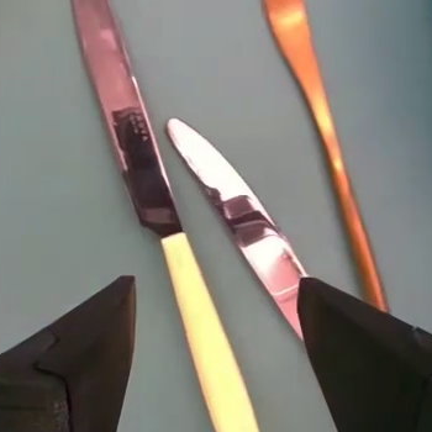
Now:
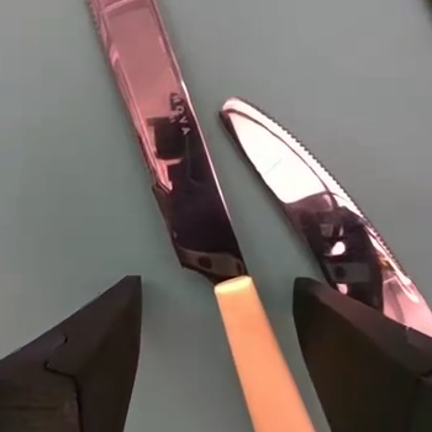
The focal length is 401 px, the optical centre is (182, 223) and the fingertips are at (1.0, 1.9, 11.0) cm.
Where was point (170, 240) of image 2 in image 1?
[133, 206]
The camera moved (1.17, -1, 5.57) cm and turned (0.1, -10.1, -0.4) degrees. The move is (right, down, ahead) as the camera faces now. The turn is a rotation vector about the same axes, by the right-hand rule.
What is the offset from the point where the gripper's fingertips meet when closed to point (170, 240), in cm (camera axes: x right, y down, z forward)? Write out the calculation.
In image 1: (133, 206)
Lens distortion: small
With the camera's turn undone = (133, 206) rotated by (-0.1, 10.1, 0.4) degrees = (204, 207)
Parallax in x = 204 - 170 = 34 px
Pixels from centre = 204 - 182 = 22 px
Depth = (focal length * move right - pixels from centre * move ahead) / parallax = (401 * 1.17 - 22 * 5.57) / 34 = (469.17 - 122.54) / 34 = 346.63 / 34 = 10.2 cm
Right of the camera = (x - centre x) * depth / focal length = (170 - 182) * 10.2 / 401 = -0.3 cm
Down from the camera = (y - centre y) * depth / focal length = (240 - 223) * 10.2 / 401 = 0.4 cm
Offset = (right, down, depth) - fingertips = (-0.3, 0.4, 10.2) - (1.0, 1.9, 11.0) = (-1.3, -1.5, -0.8) cm
If I closed now, would that point be between the fingertips? maybe
